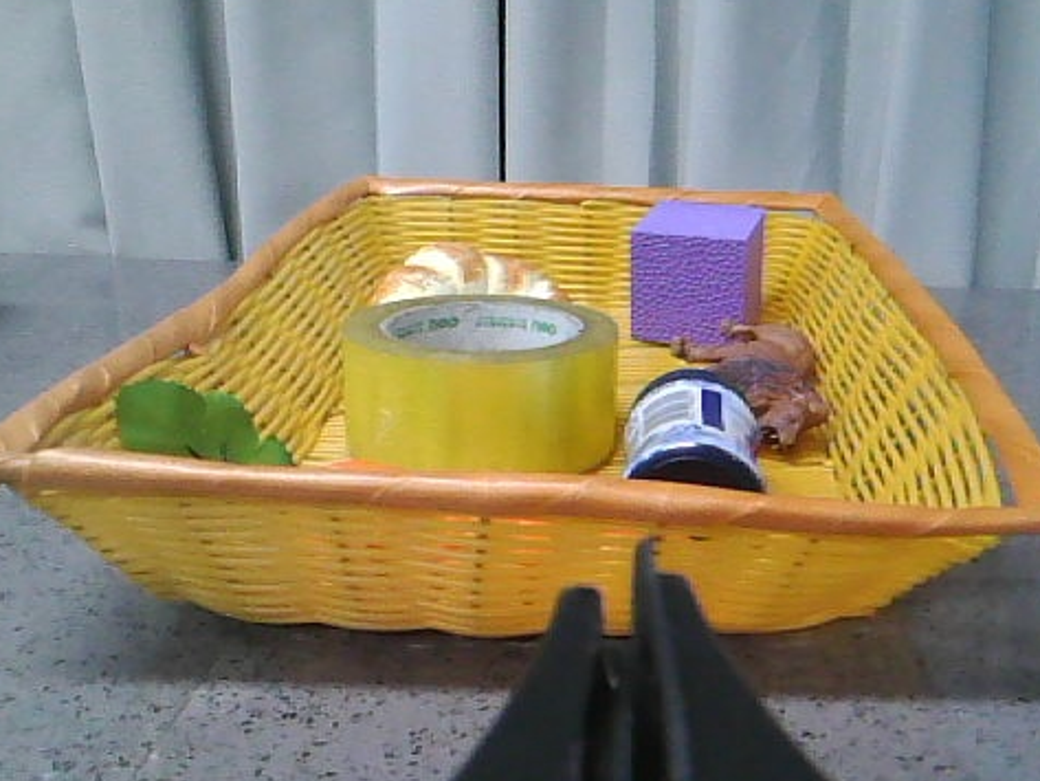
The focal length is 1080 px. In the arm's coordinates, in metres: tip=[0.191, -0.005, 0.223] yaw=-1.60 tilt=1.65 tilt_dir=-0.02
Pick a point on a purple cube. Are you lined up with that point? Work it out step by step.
Purple cube: pixel (698, 267)
Spot straight below the gripper: below the image
Gap right in the image ≈ 0.038 m
Gap up in the image ≈ 0.428 m
Image right, in the arm's axes = (cos(yaw), sin(yaw)) = (cos(-1.60), sin(-1.60)) = (-0.029, -1.000)
Image up, in the arm's axes = (-sin(yaw), cos(yaw)) = (1.000, -0.029)
Move = gap right × image right + gap up × image up = 0.038 × (-0.029, -1.000) + 0.428 × (1.000, -0.029) = (0.427, -0.050) m
New position = tip + move = (0.191, -0.005) + (0.427, -0.050) = (0.618, -0.055) m
Length of the move = √(0.427² + (-0.050)²) = 0.430 m
Lined up (within 0.02 m)? 0.430 ≥ 0.02, so no
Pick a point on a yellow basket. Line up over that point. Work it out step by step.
Yellow basket: pixel (502, 537)
Spot straight below the gripper: below the image
Gap right in the image ≈ -0.031 m
Gap up in the image ≈ 0.150 m
Image right, in the arm's axes = (cos(yaw), sin(yaw)) = (cos(-1.60), sin(-1.60)) = (-0.029, -1.000)
Image up, in the arm's axes = (-sin(yaw), cos(yaw)) = (1.000, -0.029)
Move = gap right × image right + gap up × image up = -0.031 × (-0.029, -1.000) + 0.150 × (1.000, -0.029) = (0.151, 0.027) m
New position = tip + move = (0.191, -0.005) + (0.151, 0.027) = (0.342, 0.022) m
Length of the move = √(0.151² + 0.027²) = 0.153 m
Lined up before the move (within 0.02 m)? 0.153 ≥ 0.02, so no
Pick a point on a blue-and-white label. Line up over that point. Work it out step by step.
Blue-and-white label: pixel (693, 432)
Spot straight below the gripper: below the image
Gap right in the image ≈ 0.022 m
Gap up in the image ≈ 0.218 m
Image right, in the arm's axes = (cos(yaw), sin(yaw)) = (cos(-1.60), sin(-1.60)) = (-0.029, -1.000)
Image up, in the arm's axes = (-sin(yaw), cos(yaw)) = (1.000, -0.029)
Move = gap right × image right + gap up × image up = 0.022 × (-0.029, -1.000) + 0.218 × (1.000, -0.029) = (0.217, -0.028) m
New position = tip + move = (0.191, -0.005) + (0.217, -0.028) = (0.408, -0.033) m
Length of the move = √(0.217² + (-0.028)²) = 0.219 m
Lined up before the move (within 0.02 m)? 0.219 ≥ 0.02, so no
